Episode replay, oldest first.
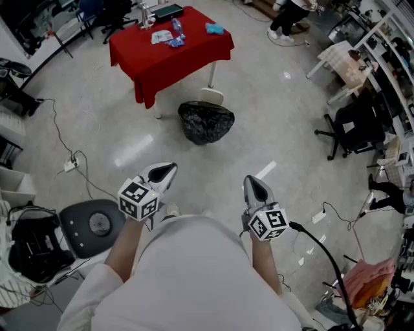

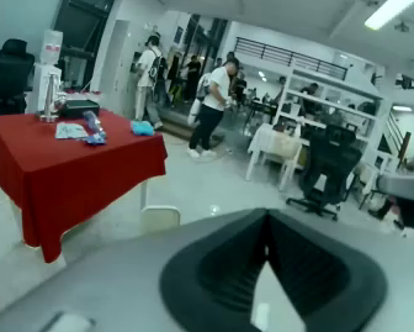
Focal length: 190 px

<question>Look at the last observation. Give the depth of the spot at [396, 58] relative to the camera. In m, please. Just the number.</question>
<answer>2.06</answer>
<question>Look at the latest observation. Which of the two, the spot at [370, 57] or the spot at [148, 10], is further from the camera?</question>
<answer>spot at [148, 10]</answer>
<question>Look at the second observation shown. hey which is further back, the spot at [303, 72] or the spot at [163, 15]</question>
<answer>spot at [163, 15]</answer>
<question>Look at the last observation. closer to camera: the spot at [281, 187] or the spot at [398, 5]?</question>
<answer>spot at [398, 5]</answer>
